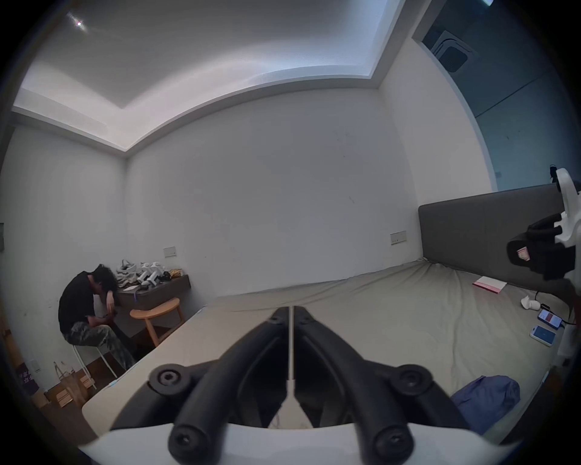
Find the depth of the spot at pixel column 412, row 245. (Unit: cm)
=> 134.7
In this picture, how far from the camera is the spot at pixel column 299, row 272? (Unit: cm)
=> 141.2
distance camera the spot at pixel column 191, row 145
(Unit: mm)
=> 1431
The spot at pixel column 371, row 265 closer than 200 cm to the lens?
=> Yes
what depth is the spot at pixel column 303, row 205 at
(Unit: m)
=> 1.397
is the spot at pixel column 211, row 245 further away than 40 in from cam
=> Yes
